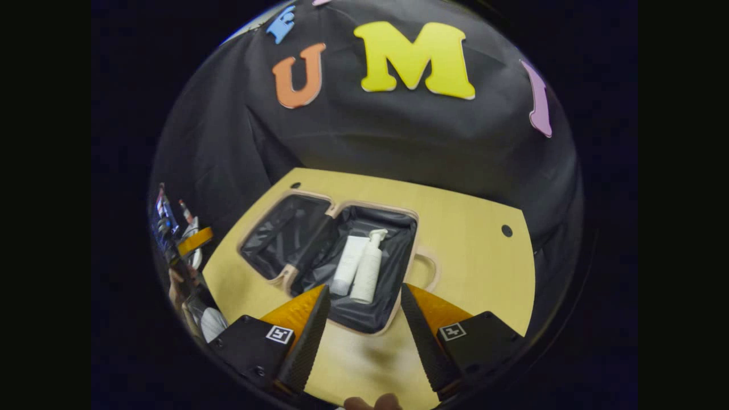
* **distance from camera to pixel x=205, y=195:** 68.0 cm
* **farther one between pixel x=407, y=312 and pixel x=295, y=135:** pixel x=295, y=135
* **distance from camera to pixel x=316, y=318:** 10.0 cm
